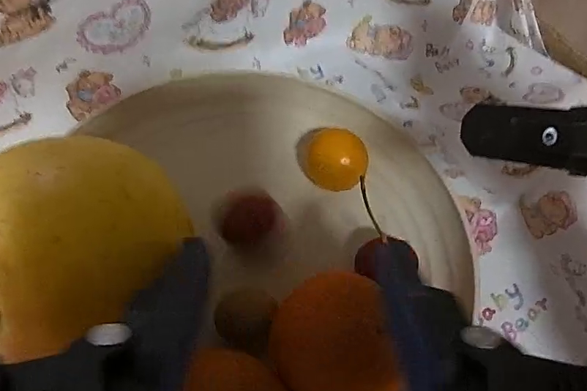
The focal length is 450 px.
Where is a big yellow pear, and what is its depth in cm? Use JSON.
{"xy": [66, 239], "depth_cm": 9.9}
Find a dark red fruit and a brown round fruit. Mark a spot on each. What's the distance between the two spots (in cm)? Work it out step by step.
Dark red fruit: at (251, 220), depth ≈ 18.7 cm
Brown round fruit: at (246, 319), depth ≈ 16.5 cm
Offset in the image plane ≈ 3.6 cm
Depth offset = 18.7 − 16.5 = 2.2 cm
Distance = √(offset in the image plane² + depth offset²) = √(3.6² + 2.2²) = 4.2 cm
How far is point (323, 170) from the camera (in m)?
0.198
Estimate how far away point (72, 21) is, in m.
0.177
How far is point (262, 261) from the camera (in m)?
0.184
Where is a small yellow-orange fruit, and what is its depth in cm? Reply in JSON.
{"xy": [335, 158], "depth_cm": 19.5}
